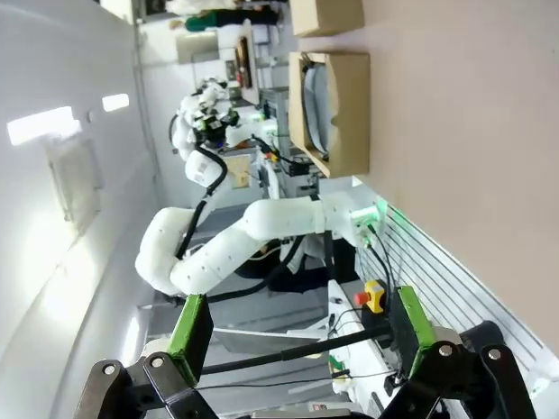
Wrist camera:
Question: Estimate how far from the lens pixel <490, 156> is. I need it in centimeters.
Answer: I'd estimate 31.0 centimeters.

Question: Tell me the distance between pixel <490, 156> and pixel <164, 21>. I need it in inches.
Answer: Somewhere around 224.4 inches.

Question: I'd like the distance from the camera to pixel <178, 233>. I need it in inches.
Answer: Estimated at 39.4 inches.

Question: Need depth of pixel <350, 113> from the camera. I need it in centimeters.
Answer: Looks like 57.9 centimeters.

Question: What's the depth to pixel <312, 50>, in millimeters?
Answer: Its depth is about 850 millimeters.

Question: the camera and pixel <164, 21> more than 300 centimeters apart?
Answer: Yes

